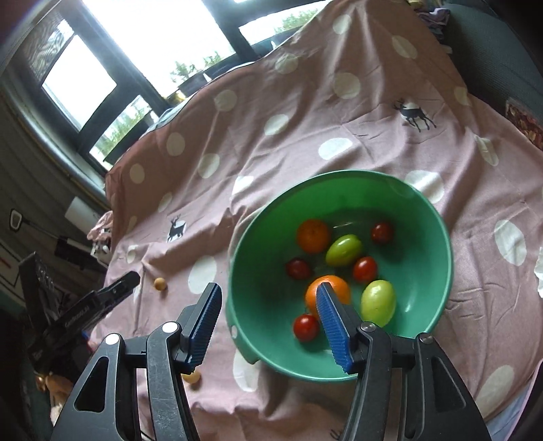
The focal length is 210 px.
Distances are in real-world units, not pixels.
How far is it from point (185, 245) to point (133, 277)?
0.178m

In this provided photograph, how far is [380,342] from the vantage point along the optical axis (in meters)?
0.064

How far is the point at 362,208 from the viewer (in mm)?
237

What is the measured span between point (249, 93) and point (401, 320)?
23.27 inches

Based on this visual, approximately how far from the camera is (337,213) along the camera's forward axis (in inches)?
10.04

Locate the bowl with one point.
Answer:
[424, 325]

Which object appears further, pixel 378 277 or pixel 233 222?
pixel 233 222

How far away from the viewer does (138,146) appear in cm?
55.8

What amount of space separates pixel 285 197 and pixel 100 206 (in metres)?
1.377

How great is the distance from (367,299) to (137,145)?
0.754 m

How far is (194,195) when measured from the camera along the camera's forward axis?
507mm

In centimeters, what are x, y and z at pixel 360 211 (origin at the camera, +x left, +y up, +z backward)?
(-11.0, 2.7, -24.0)

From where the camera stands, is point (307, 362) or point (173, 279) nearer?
point (307, 362)

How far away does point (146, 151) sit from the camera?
0.563 metres

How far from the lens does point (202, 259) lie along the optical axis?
367 mm

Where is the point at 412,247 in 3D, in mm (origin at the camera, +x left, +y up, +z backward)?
(-151, -15, -186)

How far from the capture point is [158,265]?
391 mm

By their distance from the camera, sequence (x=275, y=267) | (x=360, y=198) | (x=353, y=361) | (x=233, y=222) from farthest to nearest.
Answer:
(x=233, y=222), (x=275, y=267), (x=360, y=198), (x=353, y=361)
